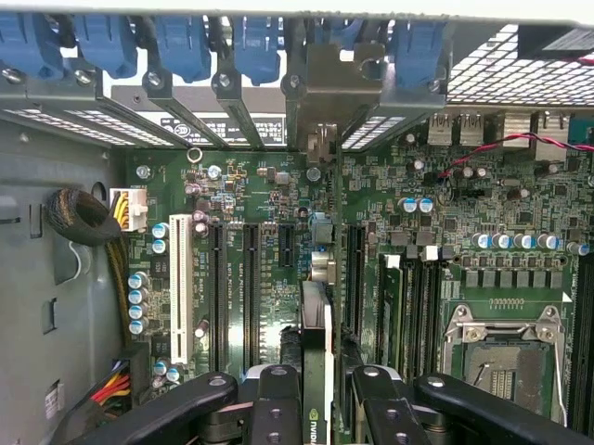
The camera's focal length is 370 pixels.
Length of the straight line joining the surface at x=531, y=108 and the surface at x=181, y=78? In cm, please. around 17.1 centimetres
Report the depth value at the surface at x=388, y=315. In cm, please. around 21.0 centimetres
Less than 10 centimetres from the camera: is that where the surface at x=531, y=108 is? no
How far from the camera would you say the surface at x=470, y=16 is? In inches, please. around 2.6 inches
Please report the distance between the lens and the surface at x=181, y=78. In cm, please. around 10.3 centimetres
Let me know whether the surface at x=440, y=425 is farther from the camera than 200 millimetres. no
